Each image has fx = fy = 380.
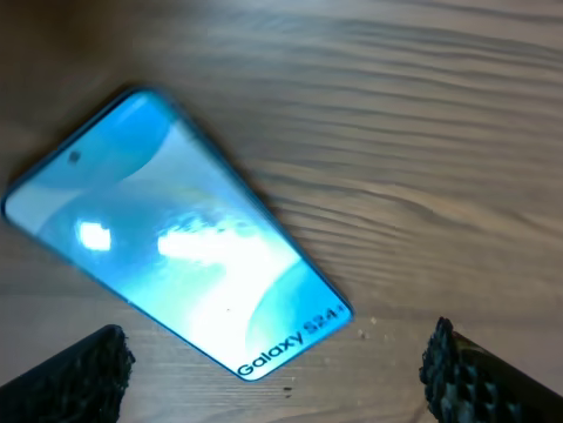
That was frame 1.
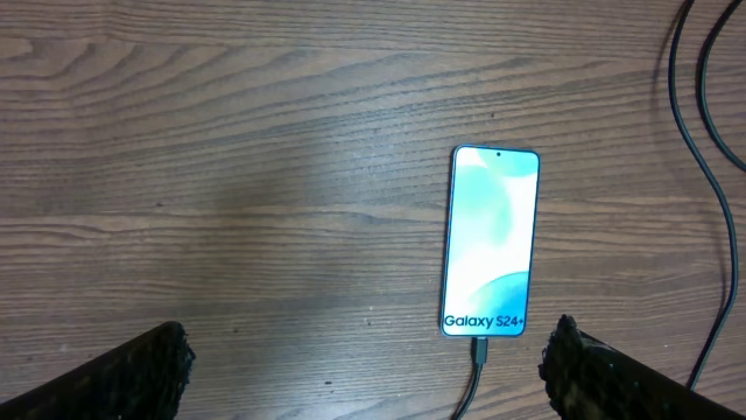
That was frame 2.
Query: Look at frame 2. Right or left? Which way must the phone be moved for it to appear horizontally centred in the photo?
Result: left
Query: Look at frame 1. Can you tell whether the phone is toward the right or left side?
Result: left
